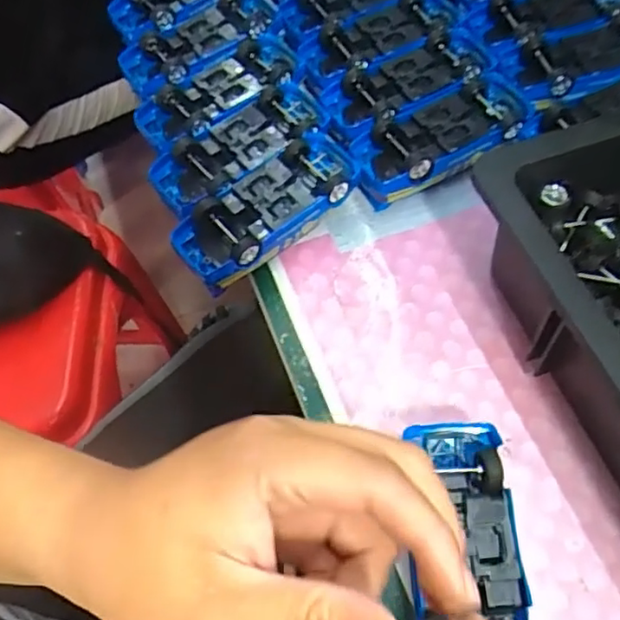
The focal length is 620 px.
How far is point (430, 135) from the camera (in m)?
0.442
